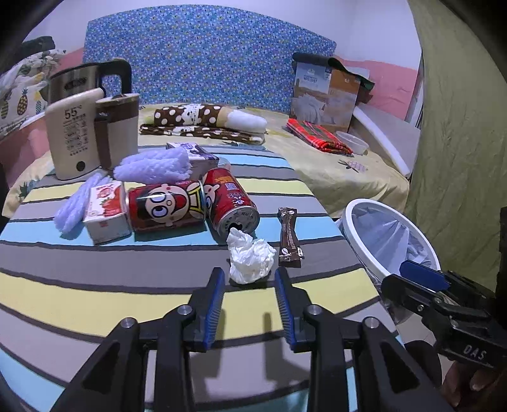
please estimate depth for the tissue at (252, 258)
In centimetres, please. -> approximately 16.4cm
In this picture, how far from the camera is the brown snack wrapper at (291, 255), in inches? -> approximately 8.1in
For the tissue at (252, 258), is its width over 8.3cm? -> no
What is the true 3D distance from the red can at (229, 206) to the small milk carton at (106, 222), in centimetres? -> approximately 13.4cm
